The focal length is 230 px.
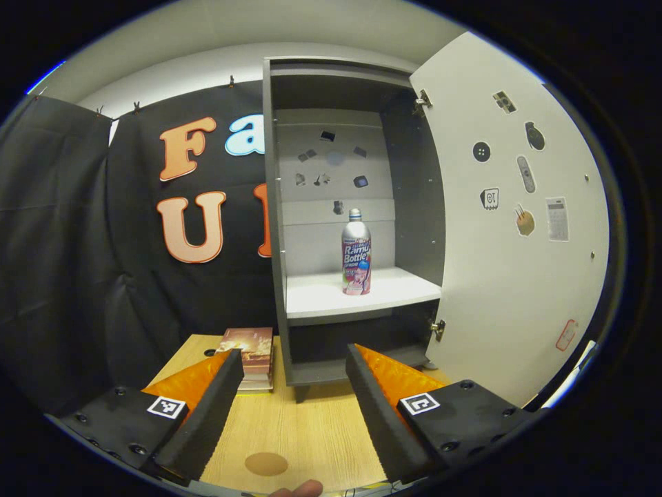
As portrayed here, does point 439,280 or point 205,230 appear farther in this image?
point 205,230

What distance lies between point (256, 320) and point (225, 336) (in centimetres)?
23.9

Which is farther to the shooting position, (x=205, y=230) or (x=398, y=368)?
(x=205, y=230)

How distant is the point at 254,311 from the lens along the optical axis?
87.1 centimetres

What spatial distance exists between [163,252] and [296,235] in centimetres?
63.3

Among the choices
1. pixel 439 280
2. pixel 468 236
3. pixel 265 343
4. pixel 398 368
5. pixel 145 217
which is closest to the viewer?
pixel 398 368

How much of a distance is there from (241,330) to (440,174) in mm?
808

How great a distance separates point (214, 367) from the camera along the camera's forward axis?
0.102 m

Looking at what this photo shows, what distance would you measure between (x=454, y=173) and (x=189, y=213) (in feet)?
2.978

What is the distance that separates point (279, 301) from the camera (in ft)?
1.235

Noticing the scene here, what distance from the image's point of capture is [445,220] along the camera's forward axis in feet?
1.469

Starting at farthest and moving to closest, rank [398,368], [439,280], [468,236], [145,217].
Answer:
[145,217]
[439,280]
[468,236]
[398,368]

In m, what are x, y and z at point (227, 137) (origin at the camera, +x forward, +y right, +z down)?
(0.760, -0.417, -0.545)

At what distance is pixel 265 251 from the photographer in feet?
2.736

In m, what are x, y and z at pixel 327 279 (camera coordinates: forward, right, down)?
(0.612, -0.010, 0.098)

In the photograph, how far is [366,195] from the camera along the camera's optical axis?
0.698 metres

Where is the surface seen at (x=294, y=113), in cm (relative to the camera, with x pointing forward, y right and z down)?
(60.4, -9.8, -50.7)

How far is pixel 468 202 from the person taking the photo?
1.135ft

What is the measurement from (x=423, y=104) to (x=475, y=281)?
44.2cm

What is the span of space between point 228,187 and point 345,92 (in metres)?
0.594

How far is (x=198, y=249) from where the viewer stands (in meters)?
0.791

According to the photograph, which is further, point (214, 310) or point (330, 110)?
point (214, 310)

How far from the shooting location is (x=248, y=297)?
0.857 m
